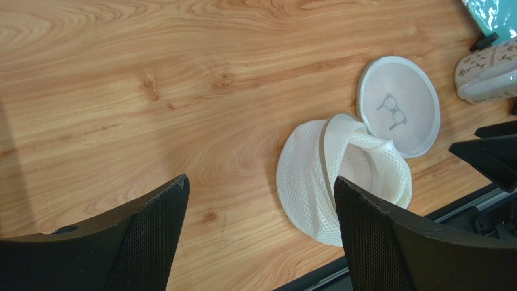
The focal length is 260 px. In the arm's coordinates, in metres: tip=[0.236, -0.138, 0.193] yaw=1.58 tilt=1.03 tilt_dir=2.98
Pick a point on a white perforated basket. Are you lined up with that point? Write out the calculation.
White perforated basket: pixel (331, 148)
Going straight down, the gripper lands at: (220, 181)
Gap right in the image ≈ 0.109 m
Gap up in the image ≈ 0.037 m
Image right, in the arm's axes = (cos(yaw), sin(yaw)) = (cos(1.58), sin(1.58)) = (-0.009, 1.000)
Image up, in the arm's axes = (-sin(yaw), cos(yaw)) = (-1.000, -0.009)
Move = gap right × image right + gap up × image up = 0.109 × (-0.009, 1.000) + 0.037 × (-1.000, -0.009) = (-0.038, 0.109) m
Target = tip + move = (0.236, -0.138) + (-0.038, 0.109) = (0.198, -0.029) m
Distance to move = √((-0.038)² + 0.109²) = 0.115 m
Lined up (within 0.02 m)? 0.115 ≥ 0.02, so no
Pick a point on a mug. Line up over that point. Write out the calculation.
Mug: pixel (485, 75)
Going straight down, the gripper lands at: (220, 181)
Gap right in the image ≈ 0.391 m
Gap up in the image ≈ 0.166 m
Image right, in the arm's axes = (cos(yaw), sin(yaw)) = (cos(1.58), sin(1.58)) = (-0.009, 1.000)
Image up, in the arm's axes = (-sin(yaw), cos(yaw)) = (-1.000, -0.009)
Move = gap right × image right + gap up × image up = 0.391 × (-0.009, 1.000) + 0.166 × (-1.000, -0.009) = (-0.170, 0.390) m
Target = tip + move = (0.236, -0.138) + (-0.170, 0.390) = (0.066, 0.252) m
Distance to move = √((-0.170)² + 0.390²) = 0.425 m
Lined up already (within 0.02 m)? 0.425 ≥ 0.02, so no
